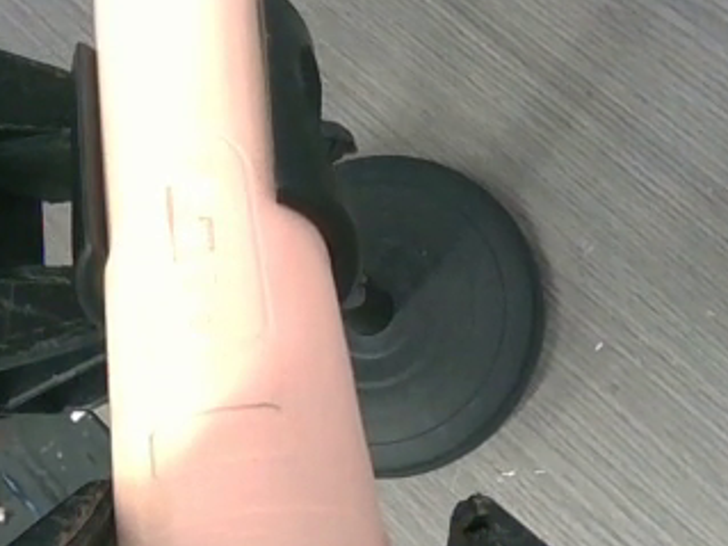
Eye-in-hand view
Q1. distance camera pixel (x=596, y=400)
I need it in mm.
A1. Maybe 338mm.

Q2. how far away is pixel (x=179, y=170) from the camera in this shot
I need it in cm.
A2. Estimated at 14.0cm.

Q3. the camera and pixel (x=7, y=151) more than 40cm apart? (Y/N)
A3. N

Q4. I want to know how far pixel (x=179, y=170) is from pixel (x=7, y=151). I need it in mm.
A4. Roughly 62mm in a straight line.

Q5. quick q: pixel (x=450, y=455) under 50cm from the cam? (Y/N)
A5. Y

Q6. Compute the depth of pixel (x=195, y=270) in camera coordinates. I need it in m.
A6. The depth is 0.132m.

